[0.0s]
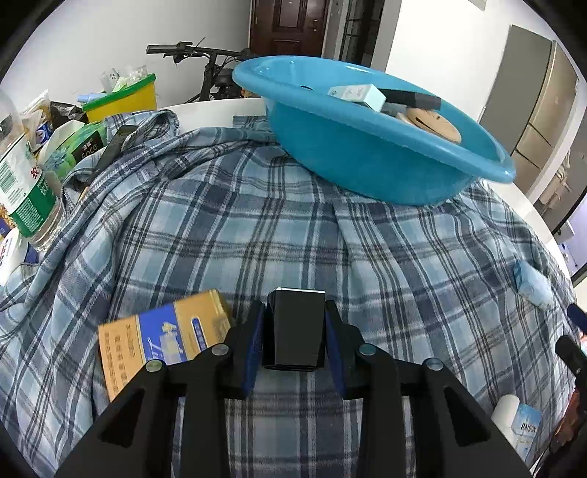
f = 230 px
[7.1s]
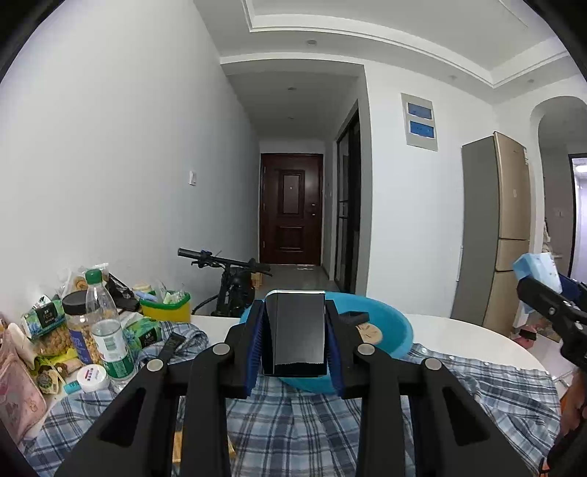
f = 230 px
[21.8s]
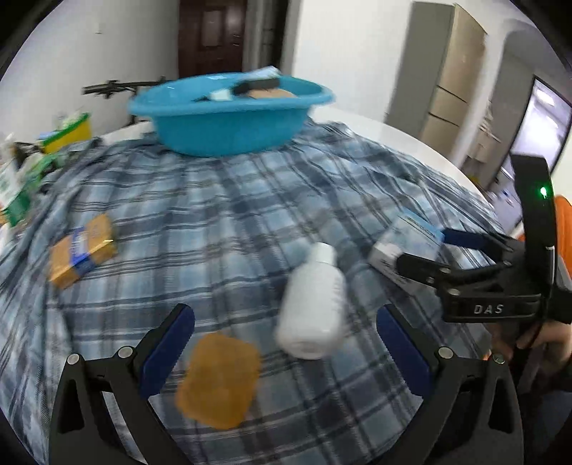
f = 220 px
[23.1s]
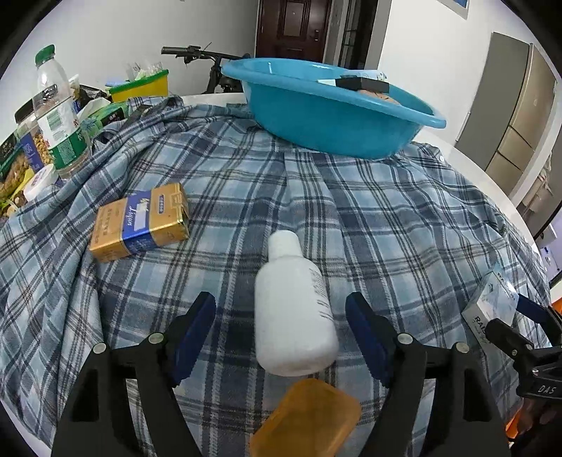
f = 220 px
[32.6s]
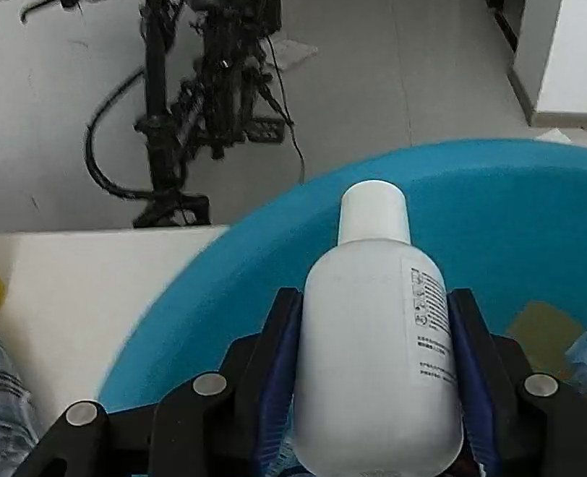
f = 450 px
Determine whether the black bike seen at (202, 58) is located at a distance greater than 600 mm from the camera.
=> Yes
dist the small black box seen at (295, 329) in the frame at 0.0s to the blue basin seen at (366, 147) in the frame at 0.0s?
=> Estimated: 127 mm.
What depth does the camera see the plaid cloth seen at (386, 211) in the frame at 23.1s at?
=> 204 mm, roughly.
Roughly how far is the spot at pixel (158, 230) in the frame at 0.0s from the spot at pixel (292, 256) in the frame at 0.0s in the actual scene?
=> About 109 mm apart.
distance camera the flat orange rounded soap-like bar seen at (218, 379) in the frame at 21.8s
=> I'd estimate 112 mm.
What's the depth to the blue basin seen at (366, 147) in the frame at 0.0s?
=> I'd estimate 141 mm.
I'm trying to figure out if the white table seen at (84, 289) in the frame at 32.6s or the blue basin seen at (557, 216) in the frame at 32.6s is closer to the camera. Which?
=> The blue basin, by the look of it.
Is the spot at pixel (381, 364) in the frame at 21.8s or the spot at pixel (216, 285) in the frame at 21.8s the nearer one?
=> I'd say the spot at pixel (381, 364) in the frame at 21.8s.
